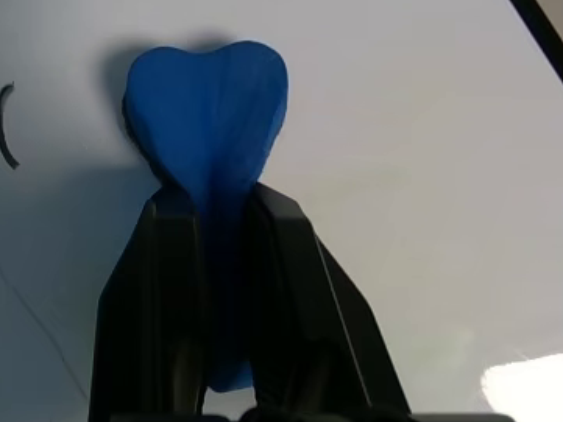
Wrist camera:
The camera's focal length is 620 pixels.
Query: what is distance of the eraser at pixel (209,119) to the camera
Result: about 14.4 cm
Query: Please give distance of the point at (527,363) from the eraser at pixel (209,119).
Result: about 11.4 cm
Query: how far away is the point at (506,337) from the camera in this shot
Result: about 18.4 cm
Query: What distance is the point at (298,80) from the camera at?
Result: about 17.9 cm
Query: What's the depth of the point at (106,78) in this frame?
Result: about 17.7 cm
